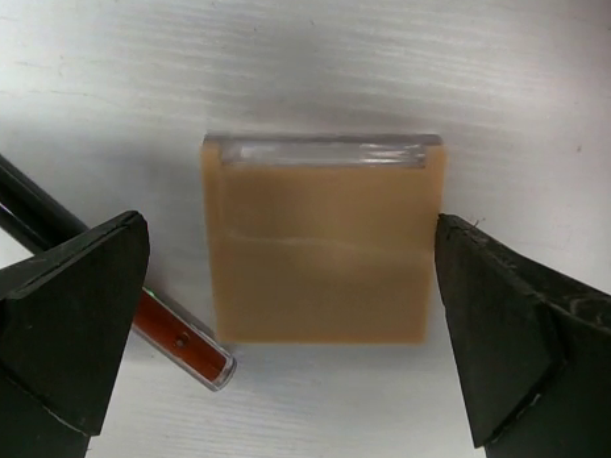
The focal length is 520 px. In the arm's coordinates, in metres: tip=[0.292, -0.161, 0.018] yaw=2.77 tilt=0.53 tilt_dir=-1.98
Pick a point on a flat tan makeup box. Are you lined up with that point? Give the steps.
Flat tan makeup box: pixel (320, 241)
Going straight down, the gripper lands at: (289, 223)
Offset right in the picture: about 0.009 m
Offset up in the picture: about -0.006 m
Picture right, in the arm's axes = (cos(yaw), sin(yaw)) = (cos(2.77), sin(2.77)) = (-0.932, 0.363)
Picture up, in the arm's axes = (-sin(yaw), cos(yaw)) = (-0.363, -0.932)
Move = offset right * picture right + offset up * picture up = 0.009 * (-0.932, 0.363) + (-0.006) * (-0.363, -0.932) = (-0.006, 0.009) m
New position = tip + move = (0.292, -0.161) + (-0.006, 0.009) = (0.286, -0.152) m
Length of the move = sqrt((-0.006)^2 + 0.009^2) = 0.011 m
Lined up (within 0.02 m)? 0.011 < 0.02, so yes
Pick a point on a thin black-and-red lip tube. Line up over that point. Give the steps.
Thin black-and-red lip tube: pixel (28, 215)
Going straight down, the gripper lands at: (289, 223)
Offset right in the picture: about -0.076 m
Offset up in the picture: about 0.003 m
Picture right, in the arm's axes = (cos(yaw), sin(yaw)) = (cos(2.77), sin(2.77)) = (-0.932, 0.363)
Picture up, in the arm's axes = (-sin(yaw), cos(yaw)) = (-0.363, -0.932)
Move = offset right * picture right + offset up * picture up = -0.076 * (-0.932, 0.363) + 0.003 * (-0.363, -0.932) = (0.070, -0.030) m
New position = tip + move = (0.292, -0.161) + (0.070, -0.030) = (0.362, -0.191) m
Length of the move = sqrt(0.070^2 + (-0.030)^2) = 0.076 m
Already lined up (within 0.02 m)? 0.076 >= 0.02, so no
